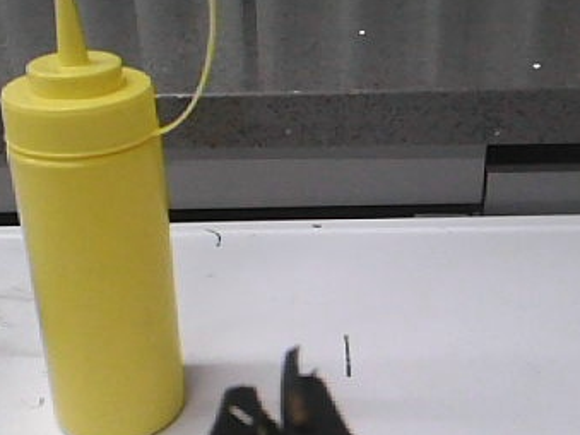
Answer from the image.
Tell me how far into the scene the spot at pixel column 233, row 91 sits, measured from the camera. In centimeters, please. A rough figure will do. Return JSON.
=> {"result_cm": 57}
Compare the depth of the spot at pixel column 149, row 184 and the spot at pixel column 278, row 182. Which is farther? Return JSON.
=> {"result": "spot at pixel column 278, row 182"}
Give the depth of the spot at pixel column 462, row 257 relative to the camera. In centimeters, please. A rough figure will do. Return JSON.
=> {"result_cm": 55}
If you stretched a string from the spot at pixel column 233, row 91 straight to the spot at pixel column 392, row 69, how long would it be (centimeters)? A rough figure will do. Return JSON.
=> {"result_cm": 12}
